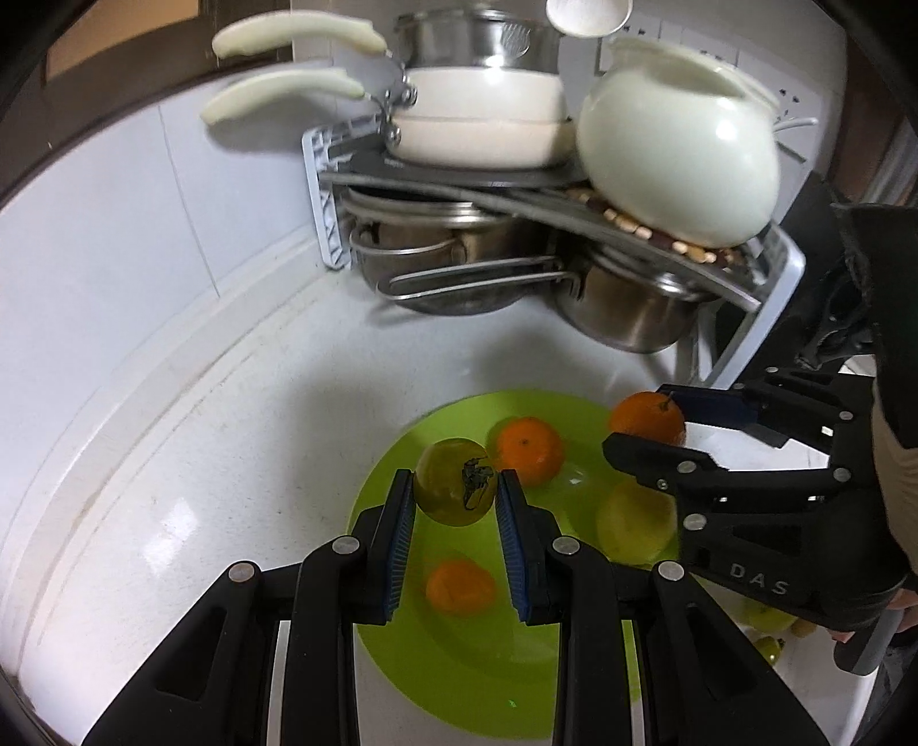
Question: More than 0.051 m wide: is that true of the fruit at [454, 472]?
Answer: no

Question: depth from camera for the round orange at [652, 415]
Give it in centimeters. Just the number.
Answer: 14.0

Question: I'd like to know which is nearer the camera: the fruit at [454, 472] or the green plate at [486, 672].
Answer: fruit

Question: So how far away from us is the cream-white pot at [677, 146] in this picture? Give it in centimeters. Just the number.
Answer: 12.9

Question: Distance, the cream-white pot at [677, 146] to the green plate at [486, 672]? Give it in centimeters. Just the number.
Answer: 29.9

